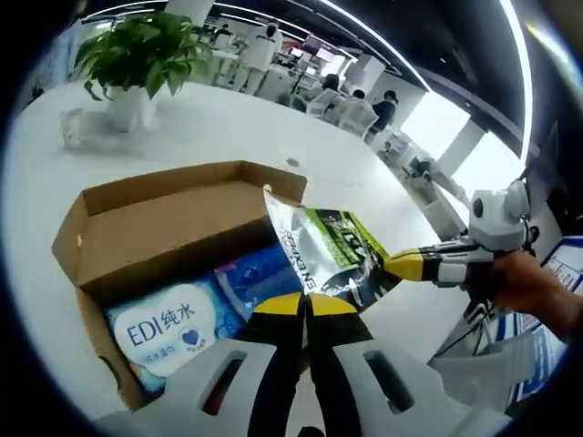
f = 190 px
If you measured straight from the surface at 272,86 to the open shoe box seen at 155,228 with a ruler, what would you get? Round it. The open shoe box seen at 155,228 lies at a distance from the surface at 272,86 of about 313cm.
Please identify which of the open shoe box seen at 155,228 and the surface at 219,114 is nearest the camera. For the open shoe box seen at 155,228 versus the surface at 219,114, closer to the camera is the open shoe box seen at 155,228.
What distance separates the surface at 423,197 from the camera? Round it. From the lens, the surface at 423,197 is about 393cm away.
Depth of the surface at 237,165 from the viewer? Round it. The surface at 237,165 sits 34cm from the camera.
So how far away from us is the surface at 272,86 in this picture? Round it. The surface at 272,86 appears at a camera distance of 257cm.
